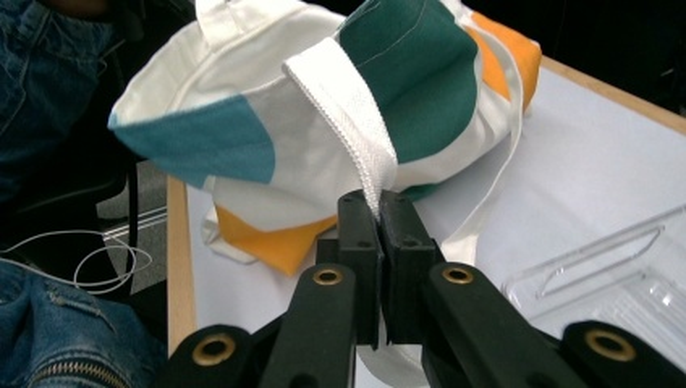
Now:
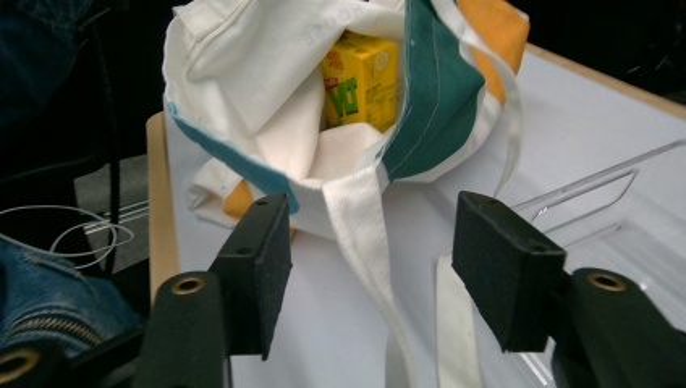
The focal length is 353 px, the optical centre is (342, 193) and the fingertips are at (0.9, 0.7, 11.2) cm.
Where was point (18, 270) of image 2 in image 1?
[44, 312]
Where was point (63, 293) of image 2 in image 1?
[85, 335]
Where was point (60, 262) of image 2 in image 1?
[82, 300]
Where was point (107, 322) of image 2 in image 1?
[126, 359]
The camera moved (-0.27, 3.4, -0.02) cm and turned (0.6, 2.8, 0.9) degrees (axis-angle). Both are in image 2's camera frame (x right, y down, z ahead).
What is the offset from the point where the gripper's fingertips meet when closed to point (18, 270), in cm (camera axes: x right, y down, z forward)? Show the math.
Match in image 1: (44, 312)
Lens distortion: small
Corrected for the turn = (44, 312) rotated by (-0.6, -2.8, -0.9) degrees = (14, 327)
Parallax in y = 327 - 270 = 57 px
Pixels from centre = 327 - 193 = 134 px
Depth = (focal length * move down - pixels from centre * move ahead) / parallax = (353 * 3.4 - 134 * (-0.02)) / 57 = (1200.2 - (-2.68)) / 57 = 1202.88 / 57 = 21.1 cm
Right of the camera ~ -19.5 cm
Down from the camera ~ 4.7 cm
From the fingertips = (right, down, depth) - fingertips = (-19.5, 4.7, 21.1) - (0.9, 0.7, 11.2) = (-20.4, 4.0, 9.9) cm
Is that point where the fingertips would close? no
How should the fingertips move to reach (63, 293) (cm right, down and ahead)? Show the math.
Match in image 1: (85, 335)
Lens distortion: small
Corrected for the turn = (85, 335) rotated by (-0.6, -2.8, -0.9) degrees = (59, 349)
Parallax in y = 349 - 293 = 56 px
Pixels from centre = 349 - 193 = 156 px
Depth = (focal length * move down - pixels from centre * move ahead) / parallax = (353 * 3.4 - 156 * (-0.02)) / 56 = (1200.2 - (-3.12)) / 56 = 1203.32 / 56 = 21.5 cm
Right of the camera ~ -17.2 cm
Down from the camera ~ 6.1 cm
From the fingertips = (right, down, depth) - fingertips = (-17.2, 6.1, 21.5) - (0.9, 0.7, 11.2) = (-18.1, 5.4, 10.3) cm
Is that point where the fingertips would close? no
